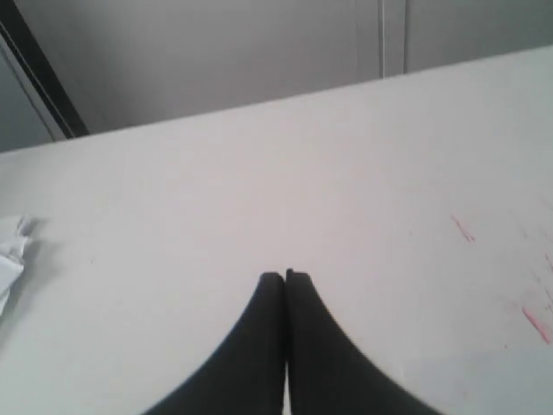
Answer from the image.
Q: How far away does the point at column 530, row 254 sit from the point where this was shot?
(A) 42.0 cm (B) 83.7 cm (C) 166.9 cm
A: (A)
